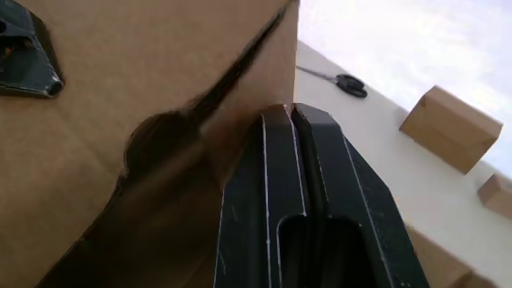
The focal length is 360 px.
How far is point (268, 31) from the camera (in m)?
0.083
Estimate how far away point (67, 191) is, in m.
0.074
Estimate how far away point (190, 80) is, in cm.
7.8
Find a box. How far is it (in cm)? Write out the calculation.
Pixel: (454, 130)
Endpoints: (435, 153), (467, 104)
Size in pixels = √((467 − 435)² + (153 − 104)²) = 59 px
Actual size ≈ 7.5 cm
Depth = focal length × actual size / size in pixels = 360 × 7.5 / 59 = 45.8 cm
